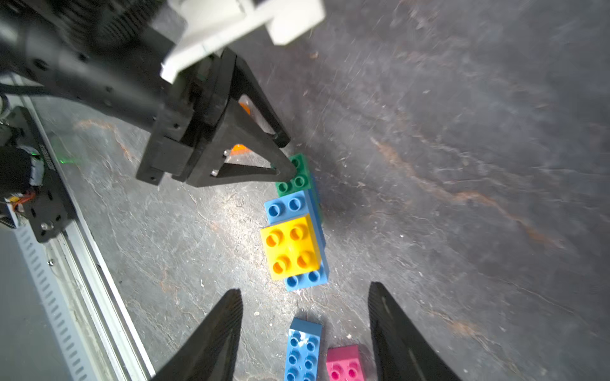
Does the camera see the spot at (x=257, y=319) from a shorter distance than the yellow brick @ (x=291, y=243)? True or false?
False.
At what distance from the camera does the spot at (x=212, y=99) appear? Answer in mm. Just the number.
121
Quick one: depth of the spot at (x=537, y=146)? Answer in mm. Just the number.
187
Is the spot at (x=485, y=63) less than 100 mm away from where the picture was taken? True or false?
False.
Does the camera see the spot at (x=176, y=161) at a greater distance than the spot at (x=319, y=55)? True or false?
False.
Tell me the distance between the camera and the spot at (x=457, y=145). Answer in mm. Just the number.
201
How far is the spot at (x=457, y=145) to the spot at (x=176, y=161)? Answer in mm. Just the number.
234
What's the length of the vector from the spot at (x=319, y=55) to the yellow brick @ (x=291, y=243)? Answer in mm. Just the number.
193
